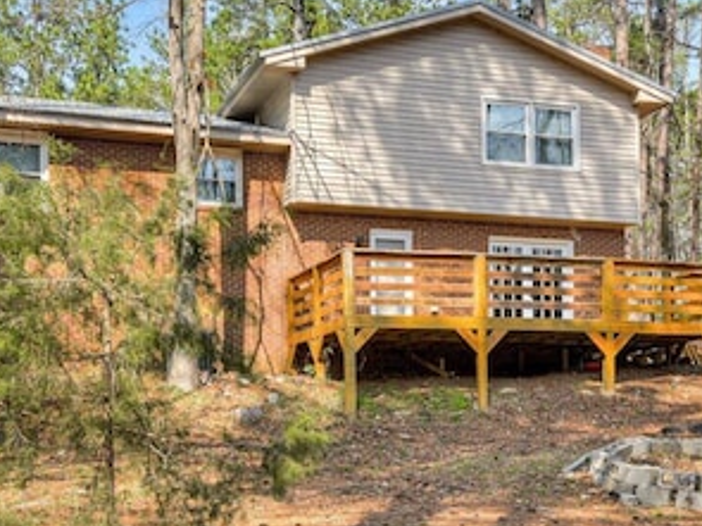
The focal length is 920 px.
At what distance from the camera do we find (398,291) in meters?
13.2

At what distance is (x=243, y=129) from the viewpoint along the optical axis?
49.4 feet

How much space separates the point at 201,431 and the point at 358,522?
5.58 ft

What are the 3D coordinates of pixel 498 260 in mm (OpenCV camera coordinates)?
(2029, -33, 12488)

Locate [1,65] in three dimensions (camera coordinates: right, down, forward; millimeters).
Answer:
(-10232, -5799, 28160)

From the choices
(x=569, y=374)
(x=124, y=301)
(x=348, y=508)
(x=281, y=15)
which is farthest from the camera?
(x=281, y=15)

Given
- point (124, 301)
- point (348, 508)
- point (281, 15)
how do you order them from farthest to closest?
point (281, 15), point (348, 508), point (124, 301)

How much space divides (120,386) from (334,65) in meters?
11.0

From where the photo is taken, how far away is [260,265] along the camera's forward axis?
1504 centimetres

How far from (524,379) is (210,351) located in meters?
9.67

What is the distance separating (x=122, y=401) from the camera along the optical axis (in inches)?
201

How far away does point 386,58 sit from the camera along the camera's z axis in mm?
15603

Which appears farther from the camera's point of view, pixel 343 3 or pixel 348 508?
pixel 343 3

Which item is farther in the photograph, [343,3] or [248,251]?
[343,3]

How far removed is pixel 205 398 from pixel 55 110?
19.1ft

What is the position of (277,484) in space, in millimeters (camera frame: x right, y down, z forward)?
(-392, 1195, 4982)

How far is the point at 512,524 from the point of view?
22.2ft

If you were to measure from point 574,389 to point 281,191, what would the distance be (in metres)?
5.76

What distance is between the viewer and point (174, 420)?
5.39m

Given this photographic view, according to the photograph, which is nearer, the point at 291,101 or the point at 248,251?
the point at 248,251

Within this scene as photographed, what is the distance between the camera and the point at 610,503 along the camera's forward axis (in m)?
7.33

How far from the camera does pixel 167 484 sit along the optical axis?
5186mm

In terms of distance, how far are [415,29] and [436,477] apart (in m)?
9.29
